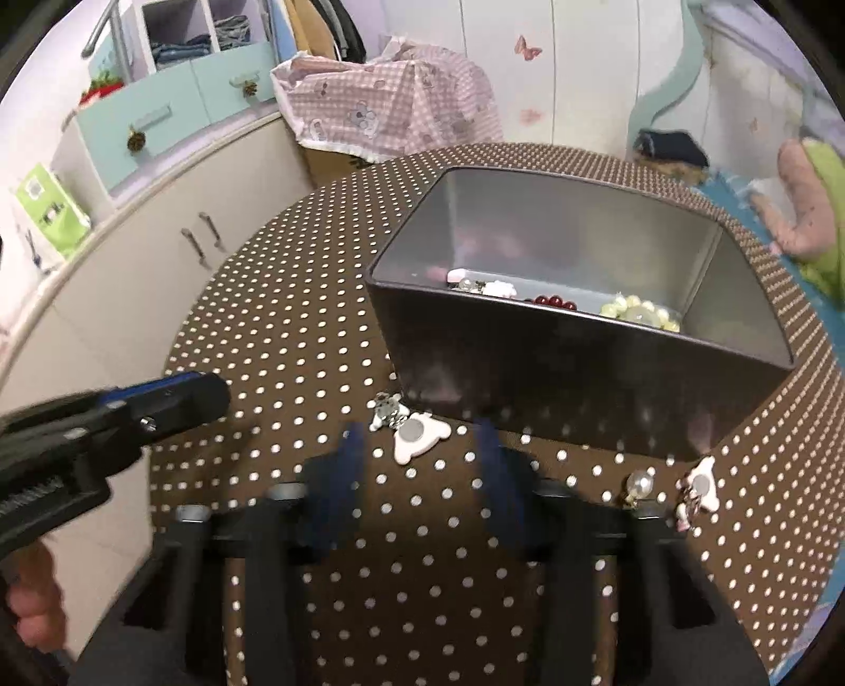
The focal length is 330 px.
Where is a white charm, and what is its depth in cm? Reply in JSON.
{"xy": [418, 434], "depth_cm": 12.7}
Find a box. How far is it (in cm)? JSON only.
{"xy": [550, 372], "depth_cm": 9.1}
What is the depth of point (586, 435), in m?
0.109
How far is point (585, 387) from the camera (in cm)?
8.9
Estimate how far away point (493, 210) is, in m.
0.149
